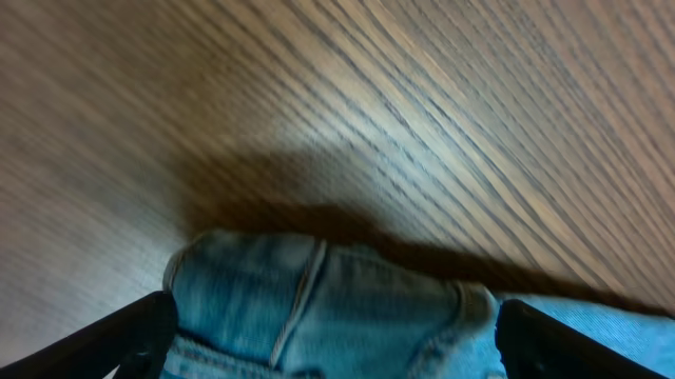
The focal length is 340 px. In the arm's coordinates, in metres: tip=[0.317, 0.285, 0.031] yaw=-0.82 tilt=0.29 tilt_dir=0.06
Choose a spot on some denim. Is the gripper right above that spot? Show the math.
Denim: at (301, 308)
Spot straight below the gripper: (321, 269)
Gap right in the picture: about -0.008 m
Gap up in the picture: about -0.013 m
Picture right, in the arm's axes = (cos(yaw), sin(yaw)) = (cos(-0.82), sin(-0.82)) = (0.682, -0.731)
Picture up, in the arm's axes = (-sin(yaw), cos(yaw)) = (0.731, 0.682)
Move = gap right * picture right + gap up * picture up = -0.008 * (0.682, -0.731) + (-0.013) * (0.731, 0.682) = (-0.015, -0.003) m
Goal = tip + move = (0.317, 0.285) + (-0.015, -0.003) = (0.302, 0.282) m
Distance to move = sqrt((-0.015)^2 + (-0.003)^2) = 0.015 m
Lined up (within 0.02 m)? 0.015 < 0.02, so yes
